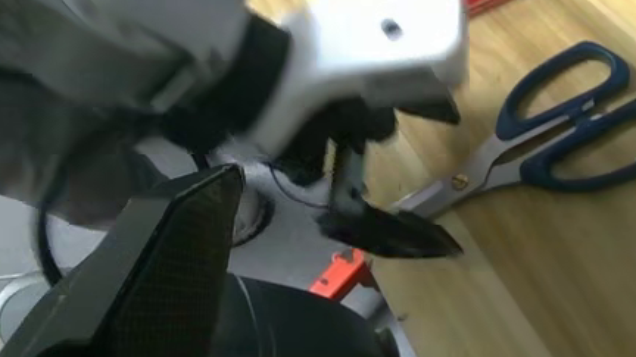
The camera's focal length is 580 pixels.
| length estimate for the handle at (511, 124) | 0.08 meters |
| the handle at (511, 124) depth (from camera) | 0.31 meters |
